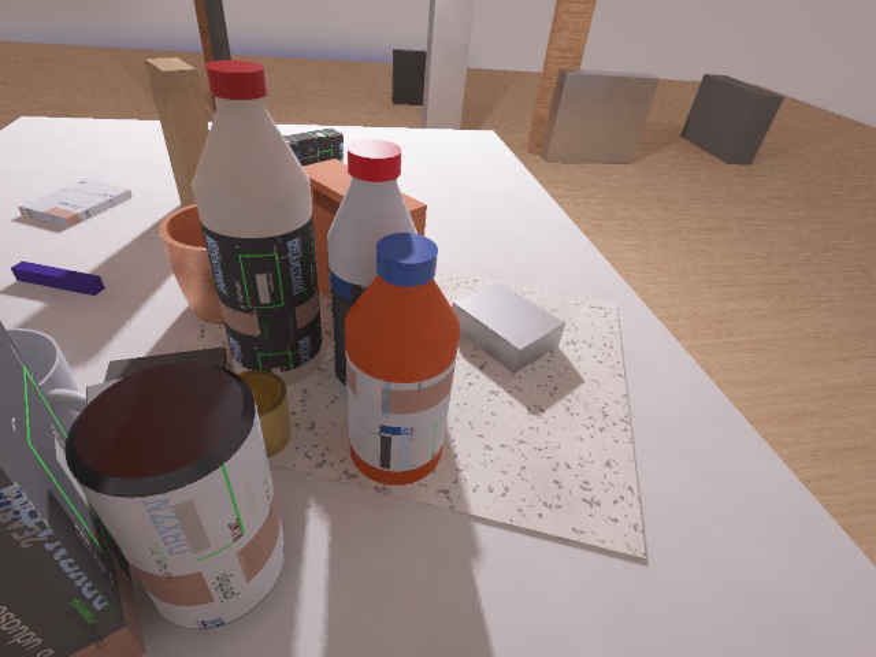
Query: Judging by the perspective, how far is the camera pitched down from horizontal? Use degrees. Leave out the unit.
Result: 38
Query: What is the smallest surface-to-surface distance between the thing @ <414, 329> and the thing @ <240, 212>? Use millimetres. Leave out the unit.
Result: 61
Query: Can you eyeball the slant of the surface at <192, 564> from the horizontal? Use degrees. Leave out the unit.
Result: 90
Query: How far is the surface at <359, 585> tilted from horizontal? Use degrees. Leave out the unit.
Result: 0
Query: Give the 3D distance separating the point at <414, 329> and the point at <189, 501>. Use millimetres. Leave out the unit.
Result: 119
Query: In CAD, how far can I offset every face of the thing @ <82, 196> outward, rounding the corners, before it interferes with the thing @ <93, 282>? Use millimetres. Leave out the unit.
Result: 89
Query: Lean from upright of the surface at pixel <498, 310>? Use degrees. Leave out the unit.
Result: 90
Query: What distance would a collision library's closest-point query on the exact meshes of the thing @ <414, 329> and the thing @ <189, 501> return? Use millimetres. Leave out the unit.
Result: 57
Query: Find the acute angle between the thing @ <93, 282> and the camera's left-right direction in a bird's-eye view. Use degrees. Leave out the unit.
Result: 11
